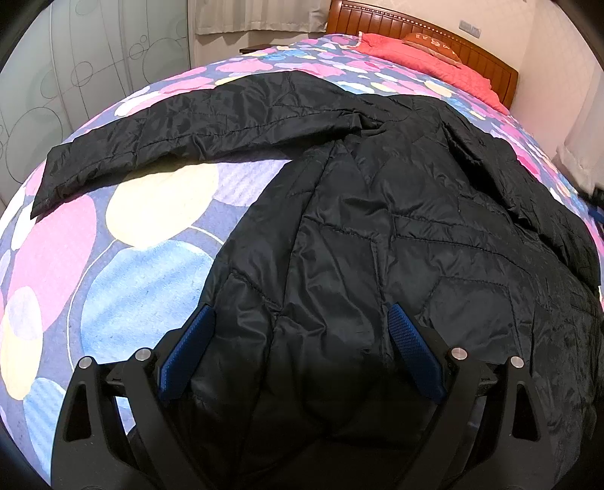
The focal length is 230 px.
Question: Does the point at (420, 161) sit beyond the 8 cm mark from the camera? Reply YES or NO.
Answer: YES

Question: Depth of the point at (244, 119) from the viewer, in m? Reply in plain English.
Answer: Looking through the camera, the point at (244, 119) is about 0.190 m away.

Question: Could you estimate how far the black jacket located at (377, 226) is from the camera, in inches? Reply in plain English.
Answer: In camera coordinates, the black jacket located at (377, 226) has a depth of 5.2 in.

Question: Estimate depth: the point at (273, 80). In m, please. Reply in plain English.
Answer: The distance between the lens and the point at (273, 80) is 0.228 m.

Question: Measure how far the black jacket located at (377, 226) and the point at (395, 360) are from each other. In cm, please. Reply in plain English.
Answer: Taking depth into account, the black jacket located at (377, 226) and the point at (395, 360) are 7.6 cm apart.

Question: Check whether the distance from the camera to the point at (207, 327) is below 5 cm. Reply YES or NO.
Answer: NO

